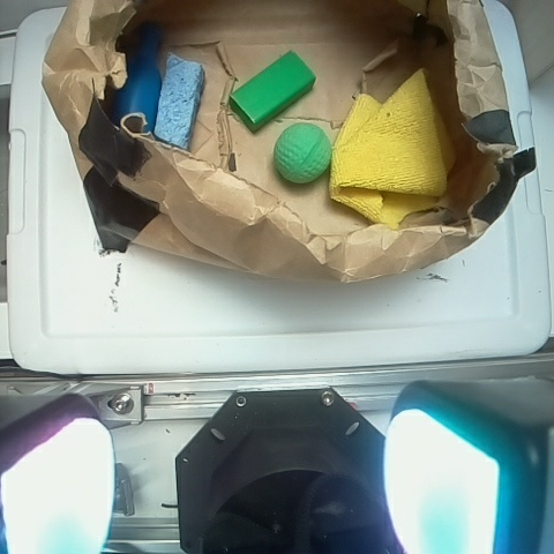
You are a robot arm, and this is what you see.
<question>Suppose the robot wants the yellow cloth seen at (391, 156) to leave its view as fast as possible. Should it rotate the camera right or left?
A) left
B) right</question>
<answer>A)</answer>
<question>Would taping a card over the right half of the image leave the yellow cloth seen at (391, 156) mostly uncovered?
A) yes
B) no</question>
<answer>B)</answer>
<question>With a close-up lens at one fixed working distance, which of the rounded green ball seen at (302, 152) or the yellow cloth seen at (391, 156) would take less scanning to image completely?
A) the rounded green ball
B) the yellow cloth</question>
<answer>A)</answer>
